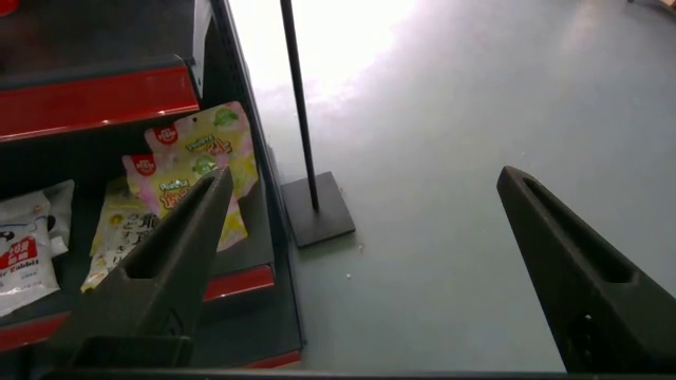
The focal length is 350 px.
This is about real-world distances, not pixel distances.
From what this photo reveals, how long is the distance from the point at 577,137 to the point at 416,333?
113.0 cm

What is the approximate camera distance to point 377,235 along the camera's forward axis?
1269mm

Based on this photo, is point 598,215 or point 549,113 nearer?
point 598,215

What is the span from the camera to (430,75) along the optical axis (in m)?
1.741

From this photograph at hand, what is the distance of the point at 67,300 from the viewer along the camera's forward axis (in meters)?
0.595

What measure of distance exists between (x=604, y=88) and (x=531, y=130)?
1.640 feet

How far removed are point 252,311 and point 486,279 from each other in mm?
771

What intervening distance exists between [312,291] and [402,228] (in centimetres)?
40.3

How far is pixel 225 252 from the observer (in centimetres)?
64.4

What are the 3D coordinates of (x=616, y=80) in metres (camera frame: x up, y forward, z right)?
(0.521, 1.698, 1.358)

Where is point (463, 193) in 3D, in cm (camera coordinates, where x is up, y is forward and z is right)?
(-2.4, 137.4, 49.5)

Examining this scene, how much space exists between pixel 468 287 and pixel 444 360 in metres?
0.251

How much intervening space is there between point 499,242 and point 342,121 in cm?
81.1

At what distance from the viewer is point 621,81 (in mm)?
1698

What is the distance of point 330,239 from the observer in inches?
47.74

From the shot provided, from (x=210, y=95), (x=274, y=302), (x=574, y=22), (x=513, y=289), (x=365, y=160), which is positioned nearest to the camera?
(x=210, y=95)

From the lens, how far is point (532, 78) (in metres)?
1.717

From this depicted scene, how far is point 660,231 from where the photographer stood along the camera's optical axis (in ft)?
4.197

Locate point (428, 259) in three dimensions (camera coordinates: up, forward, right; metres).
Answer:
(-0.251, 1.222, 0.318)

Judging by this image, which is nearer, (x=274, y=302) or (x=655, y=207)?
(x=274, y=302)

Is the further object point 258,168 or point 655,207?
point 655,207

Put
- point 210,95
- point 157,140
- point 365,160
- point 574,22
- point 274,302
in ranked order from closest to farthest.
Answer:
point 157,140, point 210,95, point 274,302, point 365,160, point 574,22

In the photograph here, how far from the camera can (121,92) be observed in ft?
0.986
